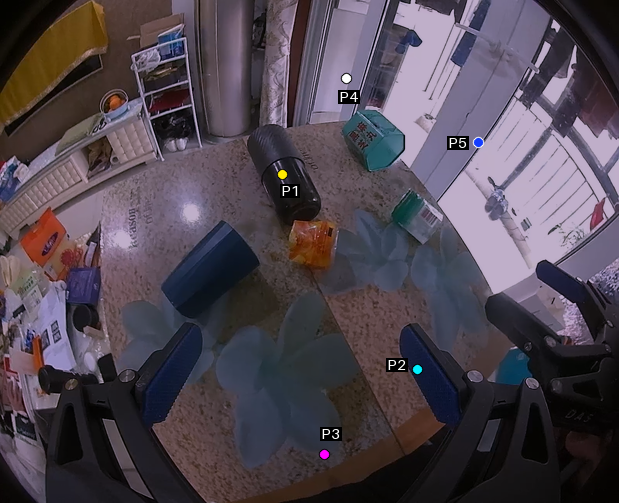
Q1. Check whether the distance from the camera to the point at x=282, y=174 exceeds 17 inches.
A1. No.

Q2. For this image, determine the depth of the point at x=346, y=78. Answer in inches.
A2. 53.7

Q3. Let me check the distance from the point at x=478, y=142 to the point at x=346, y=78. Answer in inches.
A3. 51.2

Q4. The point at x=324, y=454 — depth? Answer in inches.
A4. 8.9

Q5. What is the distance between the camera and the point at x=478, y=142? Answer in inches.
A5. 20.3

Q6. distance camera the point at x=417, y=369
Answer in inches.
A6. 3.5

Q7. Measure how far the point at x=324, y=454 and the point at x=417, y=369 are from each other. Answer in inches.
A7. 9.7

